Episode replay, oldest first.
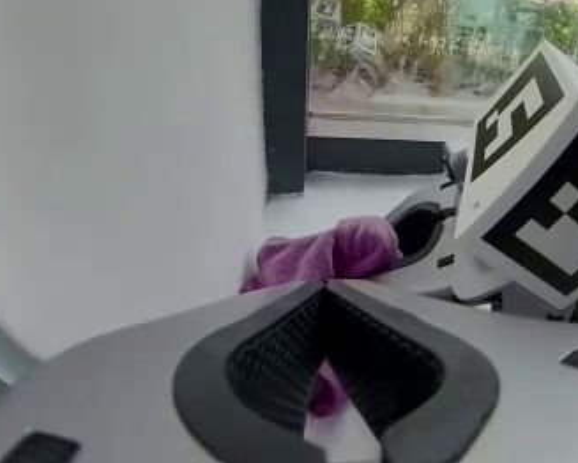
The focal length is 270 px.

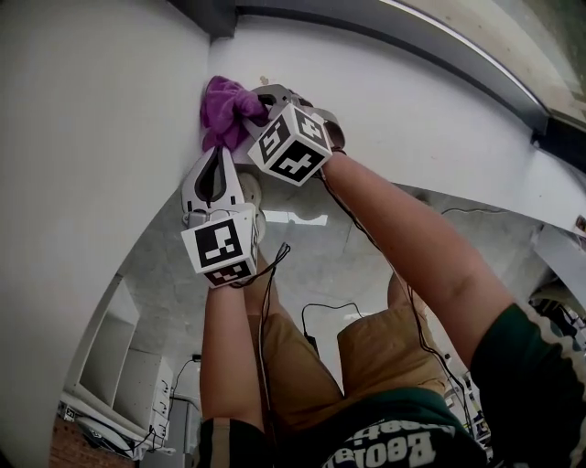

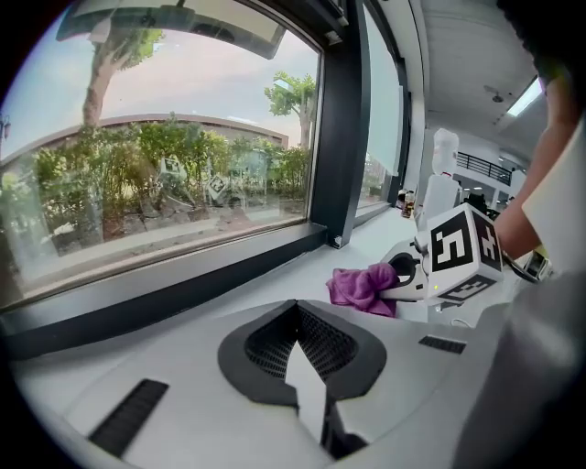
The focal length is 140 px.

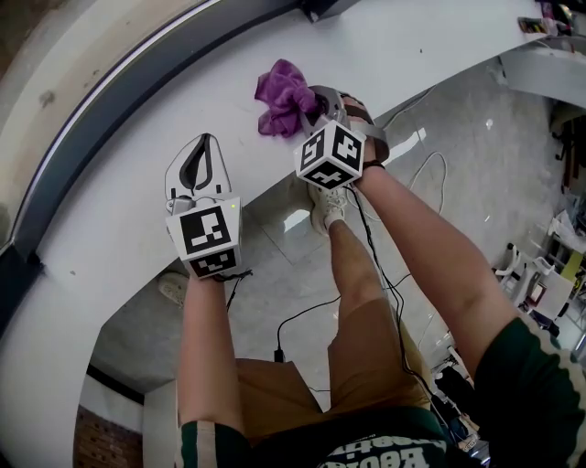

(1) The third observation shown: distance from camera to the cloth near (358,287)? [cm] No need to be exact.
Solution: 20 cm.
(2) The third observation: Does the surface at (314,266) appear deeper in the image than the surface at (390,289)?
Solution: Yes.
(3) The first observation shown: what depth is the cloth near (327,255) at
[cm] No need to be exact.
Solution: 18 cm.
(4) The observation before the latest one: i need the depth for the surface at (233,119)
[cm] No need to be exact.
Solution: 21 cm.
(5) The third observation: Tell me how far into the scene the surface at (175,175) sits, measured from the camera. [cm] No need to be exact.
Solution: 17 cm.
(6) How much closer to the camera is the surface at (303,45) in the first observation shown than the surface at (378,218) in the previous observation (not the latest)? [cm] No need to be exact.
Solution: 62 cm.
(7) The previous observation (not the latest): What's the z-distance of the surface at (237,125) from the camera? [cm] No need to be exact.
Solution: 22 cm.
